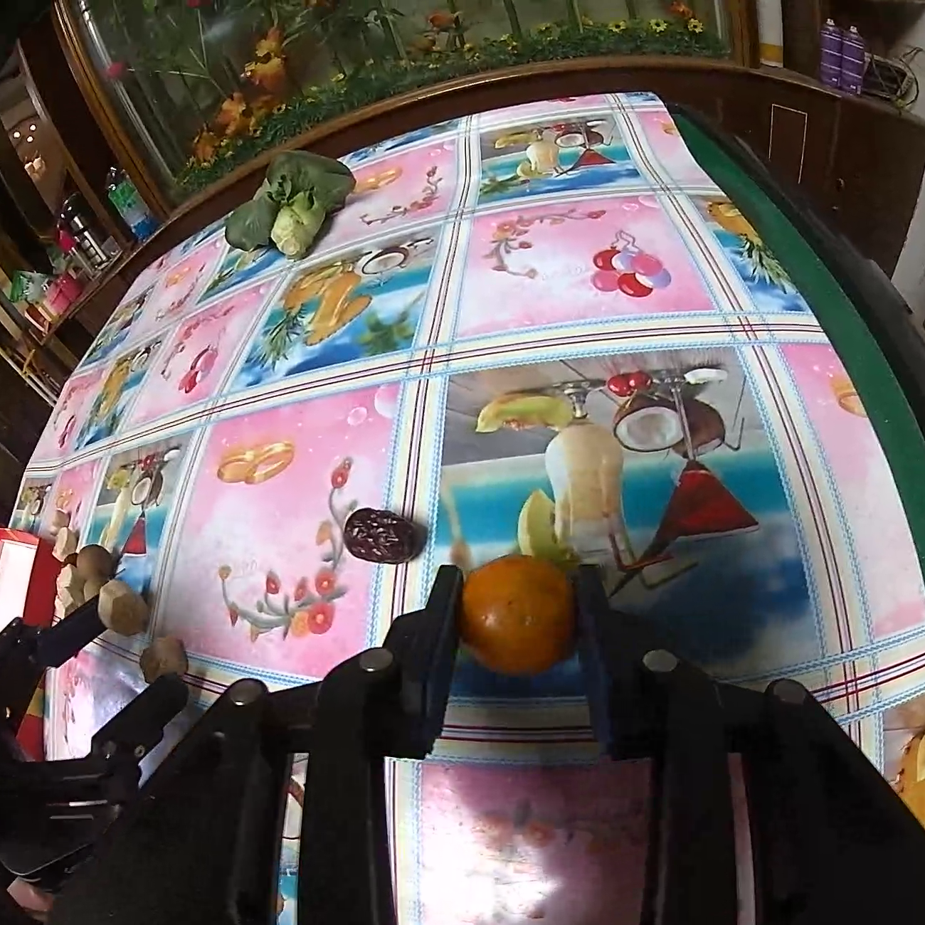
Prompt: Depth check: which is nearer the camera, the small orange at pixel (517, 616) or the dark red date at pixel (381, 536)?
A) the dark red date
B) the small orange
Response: B

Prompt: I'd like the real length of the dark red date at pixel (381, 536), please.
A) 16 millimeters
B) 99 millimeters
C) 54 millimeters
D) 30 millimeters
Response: D

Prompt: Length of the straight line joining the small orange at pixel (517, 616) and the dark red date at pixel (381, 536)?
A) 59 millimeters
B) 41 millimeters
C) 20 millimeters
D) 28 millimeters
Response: A

